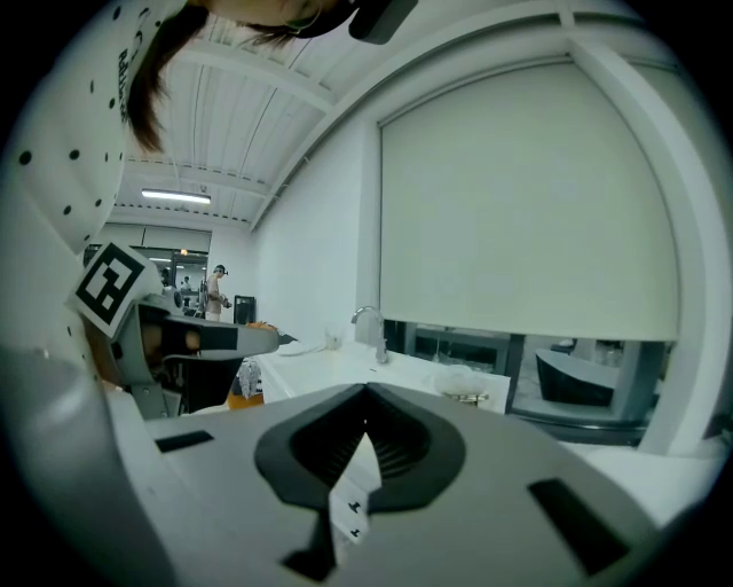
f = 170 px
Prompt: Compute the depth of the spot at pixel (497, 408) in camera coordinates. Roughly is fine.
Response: Estimated at 36 cm.

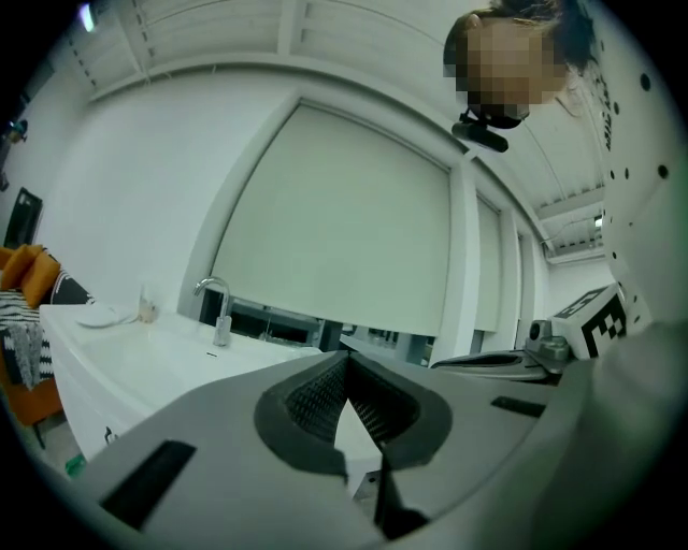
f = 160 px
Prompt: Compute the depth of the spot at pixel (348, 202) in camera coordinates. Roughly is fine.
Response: Estimated at 97 cm.

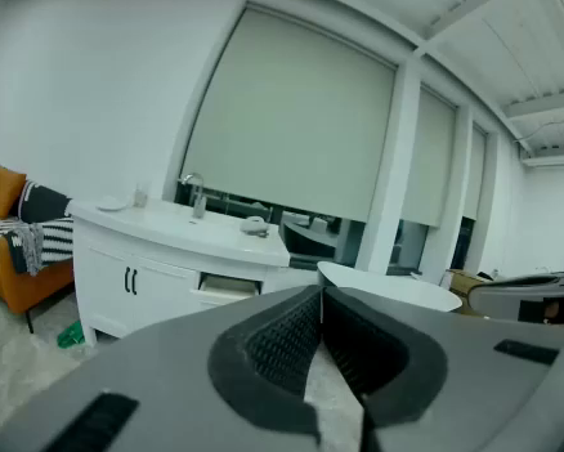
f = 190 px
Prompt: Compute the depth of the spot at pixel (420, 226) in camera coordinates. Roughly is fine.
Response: Estimated at 200 cm.

